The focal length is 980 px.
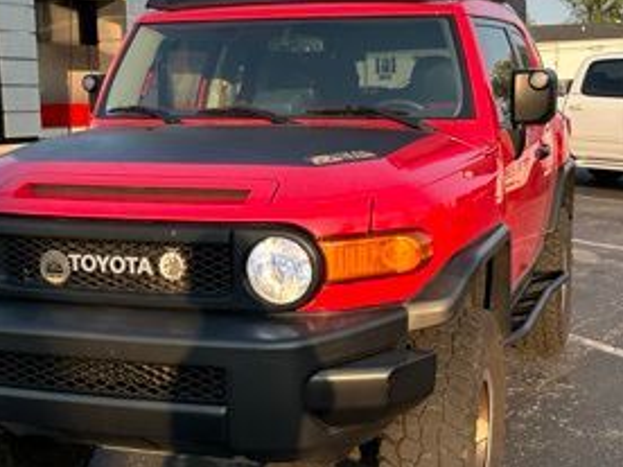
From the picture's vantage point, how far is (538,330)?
5.71m

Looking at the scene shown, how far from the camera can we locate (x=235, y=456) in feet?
9.30

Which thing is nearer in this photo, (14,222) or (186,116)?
(14,222)

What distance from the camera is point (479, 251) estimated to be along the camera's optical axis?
11.2 feet

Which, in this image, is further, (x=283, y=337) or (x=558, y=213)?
(x=558, y=213)

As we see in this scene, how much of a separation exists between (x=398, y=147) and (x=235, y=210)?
0.82 meters

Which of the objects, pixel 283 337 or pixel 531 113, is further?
pixel 531 113

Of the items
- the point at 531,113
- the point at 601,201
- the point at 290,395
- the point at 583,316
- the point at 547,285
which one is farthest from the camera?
the point at 601,201

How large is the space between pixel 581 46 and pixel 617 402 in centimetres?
4769

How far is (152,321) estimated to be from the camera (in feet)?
9.31

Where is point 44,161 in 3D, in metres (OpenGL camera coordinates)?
(-0.90, 0.24, -3.28)

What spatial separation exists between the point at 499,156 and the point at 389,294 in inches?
50.0

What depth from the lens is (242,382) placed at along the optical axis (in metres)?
2.71

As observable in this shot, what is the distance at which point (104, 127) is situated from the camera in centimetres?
419

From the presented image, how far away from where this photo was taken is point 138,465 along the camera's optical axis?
4.28 metres

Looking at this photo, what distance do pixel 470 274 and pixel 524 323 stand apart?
1370 mm

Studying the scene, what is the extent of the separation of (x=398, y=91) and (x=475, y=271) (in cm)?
108

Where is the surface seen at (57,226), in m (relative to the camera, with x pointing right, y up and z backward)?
(-0.77, 0.02, -2.95)

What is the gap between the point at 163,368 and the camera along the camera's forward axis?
110 inches

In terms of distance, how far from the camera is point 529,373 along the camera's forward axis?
5533 mm

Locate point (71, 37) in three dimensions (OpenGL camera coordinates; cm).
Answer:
(-646, 528, -2624)

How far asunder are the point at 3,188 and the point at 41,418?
2.47ft

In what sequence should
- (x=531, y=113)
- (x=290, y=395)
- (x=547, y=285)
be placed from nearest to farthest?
(x=290, y=395), (x=531, y=113), (x=547, y=285)
